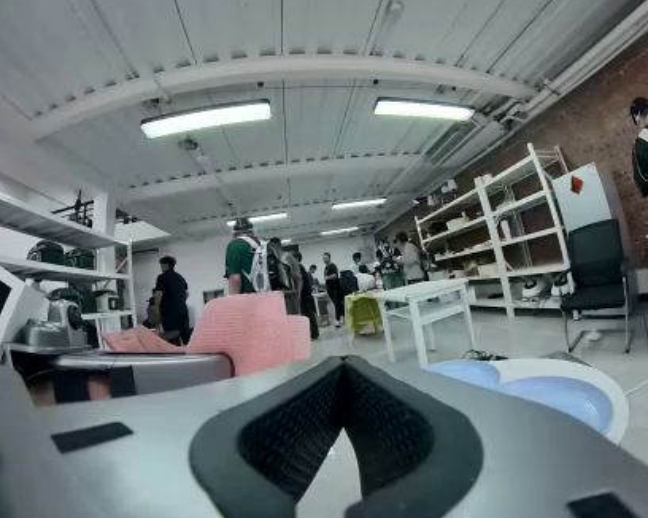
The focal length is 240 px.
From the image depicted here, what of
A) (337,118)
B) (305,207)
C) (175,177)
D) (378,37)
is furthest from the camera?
(305,207)

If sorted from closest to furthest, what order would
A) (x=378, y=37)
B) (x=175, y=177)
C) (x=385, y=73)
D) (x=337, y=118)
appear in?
(x=378, y=37) < (x=385, y=73) < (x=337, y=118) < (x=175, y=177)

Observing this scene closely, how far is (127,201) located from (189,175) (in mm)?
1179

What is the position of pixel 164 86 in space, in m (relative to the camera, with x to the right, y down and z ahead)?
(-1.334, -1.357, 1.515)

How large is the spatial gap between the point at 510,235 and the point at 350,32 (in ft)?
9.58

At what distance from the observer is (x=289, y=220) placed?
17.840 ft

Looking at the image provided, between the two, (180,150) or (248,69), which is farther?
(180,150)

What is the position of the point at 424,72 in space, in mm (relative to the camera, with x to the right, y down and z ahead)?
(930, -1768, 1789)

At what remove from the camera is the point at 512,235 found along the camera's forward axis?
2.78 meters

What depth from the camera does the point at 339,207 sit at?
514.1cm

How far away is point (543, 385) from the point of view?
0.35 m

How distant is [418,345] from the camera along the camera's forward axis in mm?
1719

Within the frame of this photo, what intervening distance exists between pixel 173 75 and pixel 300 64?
1070mm

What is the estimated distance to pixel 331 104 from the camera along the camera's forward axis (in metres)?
2.40

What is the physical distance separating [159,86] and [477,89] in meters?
3.13

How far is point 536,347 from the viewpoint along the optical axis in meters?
1.65

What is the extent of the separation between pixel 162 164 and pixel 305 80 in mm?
2297

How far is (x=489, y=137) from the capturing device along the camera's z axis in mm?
2823

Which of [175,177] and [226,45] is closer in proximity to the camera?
[226,45]

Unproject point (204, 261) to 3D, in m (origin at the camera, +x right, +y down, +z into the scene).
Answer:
(-2.713, 0.080, 5.246)

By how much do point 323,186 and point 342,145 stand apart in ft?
4.61

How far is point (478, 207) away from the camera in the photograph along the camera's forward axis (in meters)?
3.56

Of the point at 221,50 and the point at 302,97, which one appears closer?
the point at 221,50
